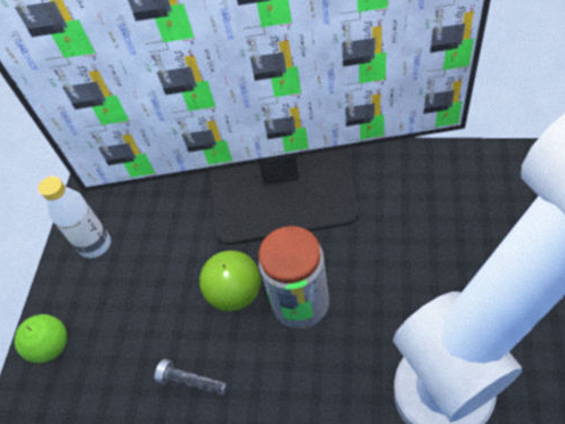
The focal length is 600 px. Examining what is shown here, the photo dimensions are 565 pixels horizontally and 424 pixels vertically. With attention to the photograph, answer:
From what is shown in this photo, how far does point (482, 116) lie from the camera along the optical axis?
1.82 metres

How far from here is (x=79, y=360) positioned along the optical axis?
82.5 centimetres

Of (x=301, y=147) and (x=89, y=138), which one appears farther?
(x=301, y=147)

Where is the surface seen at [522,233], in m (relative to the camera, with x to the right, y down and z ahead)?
(0.204, 0.018, 0.499)

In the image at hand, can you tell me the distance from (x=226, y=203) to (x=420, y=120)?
0.31 m

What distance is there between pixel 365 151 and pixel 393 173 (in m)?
0.06

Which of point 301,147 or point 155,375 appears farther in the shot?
point 301,147

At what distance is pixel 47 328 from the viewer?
0.80 meters

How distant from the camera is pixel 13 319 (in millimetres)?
1635

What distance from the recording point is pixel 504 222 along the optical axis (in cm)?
85.9

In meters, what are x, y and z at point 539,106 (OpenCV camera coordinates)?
(0.793, -0.326, 1.820)

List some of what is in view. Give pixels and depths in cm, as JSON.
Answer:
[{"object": "bolt", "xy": [187, 378], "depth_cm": 76.9}, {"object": "monitor", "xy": [232, 68], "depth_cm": 72.6}, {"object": "jar", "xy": [294, 276], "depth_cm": 69.1}, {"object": "bottle", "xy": [74, 218], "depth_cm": 83.5}]

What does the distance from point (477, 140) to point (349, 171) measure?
215mm

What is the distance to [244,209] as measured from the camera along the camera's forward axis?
3.008 feet

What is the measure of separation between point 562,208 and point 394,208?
444mm

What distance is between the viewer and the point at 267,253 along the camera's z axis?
712 millimetres

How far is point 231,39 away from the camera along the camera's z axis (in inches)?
27.18
